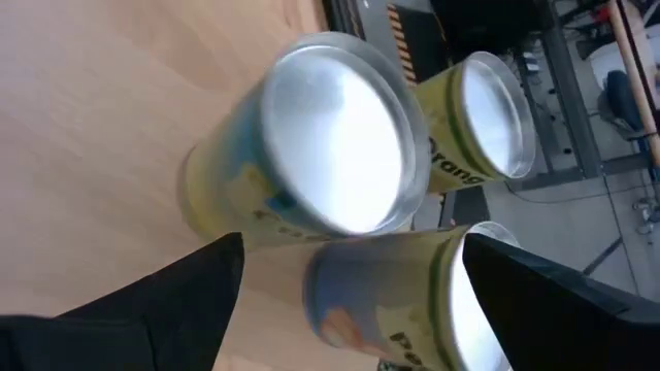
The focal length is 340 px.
**What is the distance between the camera and the shiny silver-topped can seen at [307, 169]? Give it in centimeters. Digits only.**
10.6

**Before I do anything, I need to know how wide the shiny silver-topped can seen at [307, 169] is. Give it in centimeters. Digits only.**
6.7

**How long is the shiny silver-topped can seen at [307, 169] at its longest point? Give it in centimeters. Digits only.**
11.4

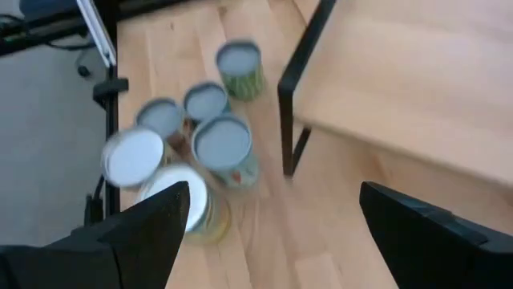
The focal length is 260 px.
**What is the distance between the camera and the can lid seen at [132, 152]? Give it in centimeters. Digits only.**
26.8

**Before I do anything, I need to know how wide the silver-topped can seen at [239, 55] is. Give it in centimeters. Digits only.**
5.7

**How long is the silver-topped can seen at [239, 55] at its longest point? Give it in centimeters. Digits only.**
8.5

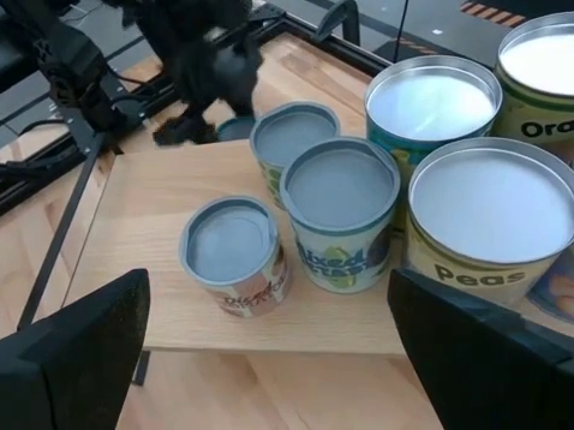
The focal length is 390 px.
**What is the distance between the camera and the can seen at [341, 181]? Give it in centimeters. Digits only.**
22.3

**Before I do anything, I need to know how wide the can seen at [341, 181] is. Give it in centimeters. Digits only.**
5.5

**How long is the can seen at [341, 181] at its longest point? Give it in centimeters. Digits only.**
9.9

